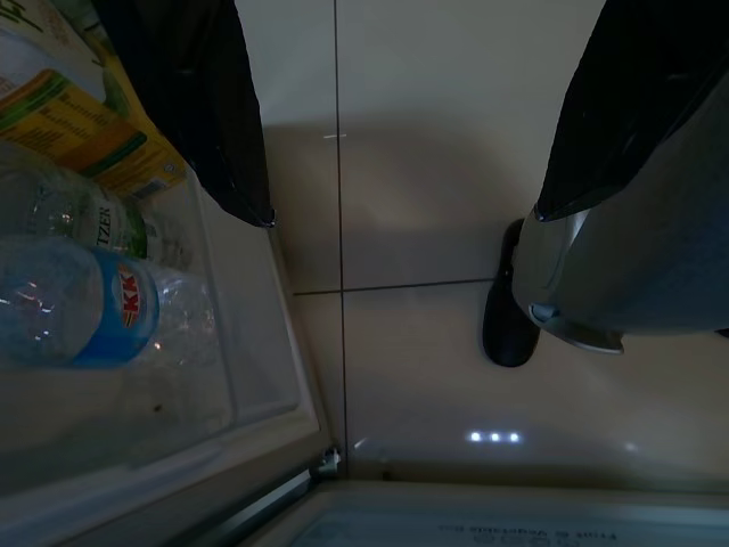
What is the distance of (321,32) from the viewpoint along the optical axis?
0.614 meters

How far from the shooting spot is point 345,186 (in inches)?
25.17

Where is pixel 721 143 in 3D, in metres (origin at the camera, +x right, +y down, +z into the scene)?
(0.085, -0.030, 0.109)

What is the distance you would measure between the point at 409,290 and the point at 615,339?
0.381 meters

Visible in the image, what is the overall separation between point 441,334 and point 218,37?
1.777 feet

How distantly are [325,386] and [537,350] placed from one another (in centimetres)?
27.5

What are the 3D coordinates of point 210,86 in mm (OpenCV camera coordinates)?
(-24, -28, 72)

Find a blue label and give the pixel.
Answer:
(129, 310)

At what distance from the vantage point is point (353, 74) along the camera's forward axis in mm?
651

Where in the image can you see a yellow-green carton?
(79, 113)

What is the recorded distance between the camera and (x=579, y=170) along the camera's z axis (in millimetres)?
92

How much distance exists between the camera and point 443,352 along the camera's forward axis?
1.917ft

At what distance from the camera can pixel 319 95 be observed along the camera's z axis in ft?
2.170

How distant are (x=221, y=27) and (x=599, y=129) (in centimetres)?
6.8

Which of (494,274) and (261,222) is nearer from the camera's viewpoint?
(261,222)

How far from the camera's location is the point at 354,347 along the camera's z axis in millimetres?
613

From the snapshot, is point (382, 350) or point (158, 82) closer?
point (158, 82)

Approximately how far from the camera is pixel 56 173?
22.7 centimetres

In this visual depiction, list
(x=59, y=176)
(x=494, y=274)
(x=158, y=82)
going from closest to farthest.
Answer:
(x=158, y=82)
(x=59, y=176)
(x=494, y=274)
